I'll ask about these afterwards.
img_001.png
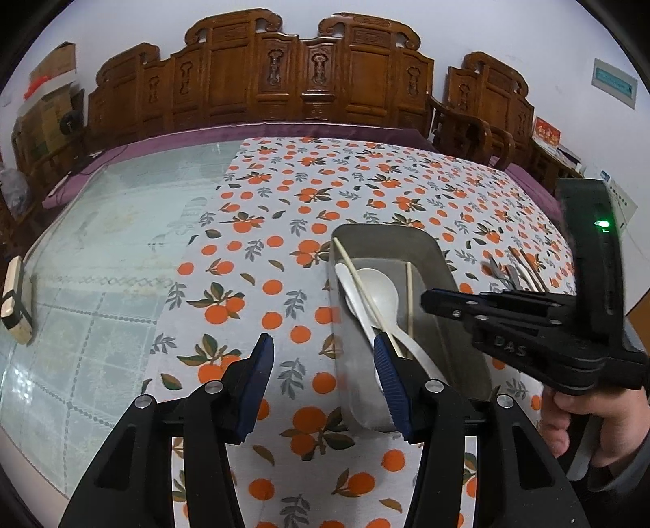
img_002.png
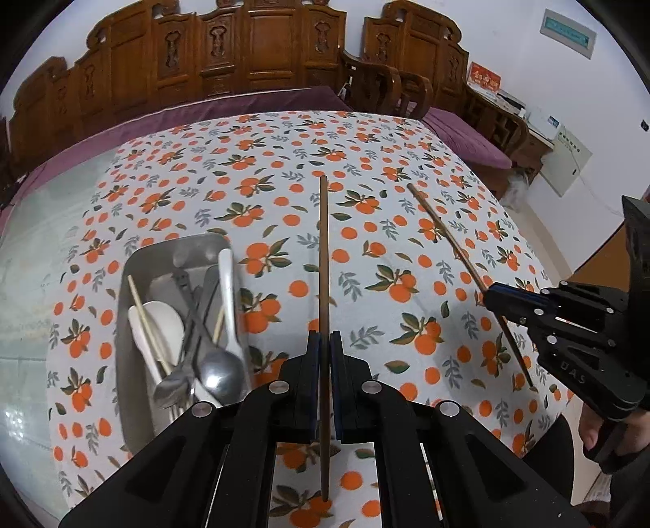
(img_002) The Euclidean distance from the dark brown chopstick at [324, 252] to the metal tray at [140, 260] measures 20.5 cm.
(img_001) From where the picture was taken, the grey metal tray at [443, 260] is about 24.9 cm away.
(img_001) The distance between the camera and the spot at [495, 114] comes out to 100.2 cm.
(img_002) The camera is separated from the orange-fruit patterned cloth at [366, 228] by 33.3 cm.
